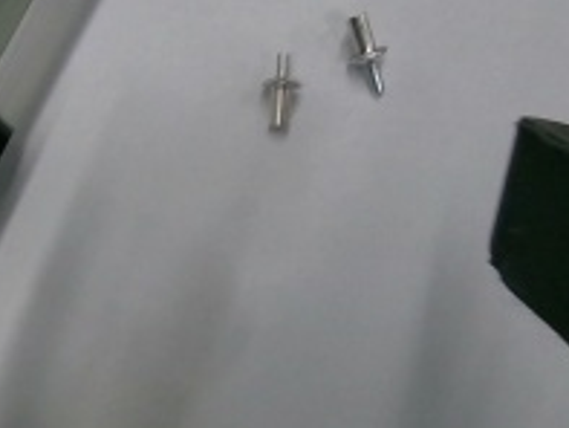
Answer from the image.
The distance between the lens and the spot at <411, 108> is sixteen centimetres.
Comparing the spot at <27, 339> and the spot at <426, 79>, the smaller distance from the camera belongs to the spot at <27, 339>.
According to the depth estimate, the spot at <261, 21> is fifteen centimetres from the camera.
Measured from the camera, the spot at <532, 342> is sixteen centimetres away.
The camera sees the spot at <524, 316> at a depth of sixteen centimetres.
